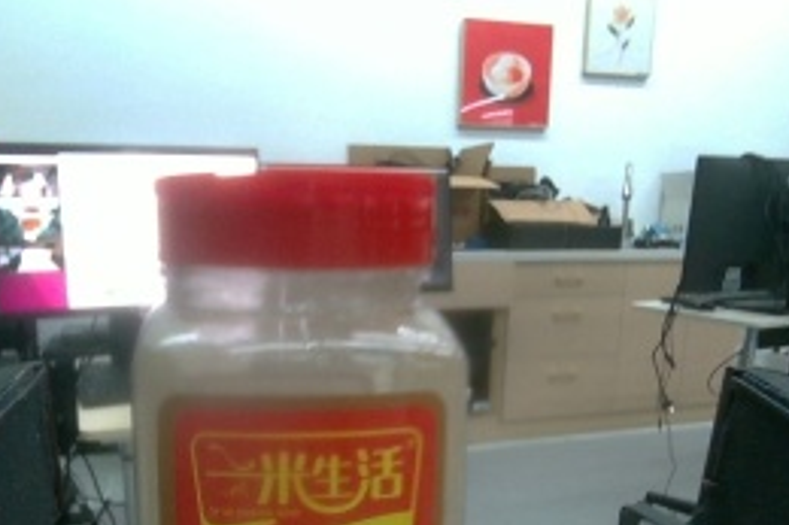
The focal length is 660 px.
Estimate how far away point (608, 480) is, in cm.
256.8
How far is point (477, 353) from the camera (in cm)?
276.7
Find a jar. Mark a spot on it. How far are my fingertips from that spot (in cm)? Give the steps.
Where the fingertips would meet: pixel (370, 375), depth ≈ 11.2 cm
Jar: pixel (301, 362), depth ≈ 11.8 cm
Forward = object depth - fingertip depth = 11.8 - 11.2 = 0.6 cm
Right of the fingertips ≈ -1.2 cm
Down from the fingertips ≈ -0.2 cm
Straight-line distance = √(forward² + right² + down²) = √(0.6² + (-1.2)² + (-0.2)²) = 1.4 cm
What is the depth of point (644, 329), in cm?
294.1
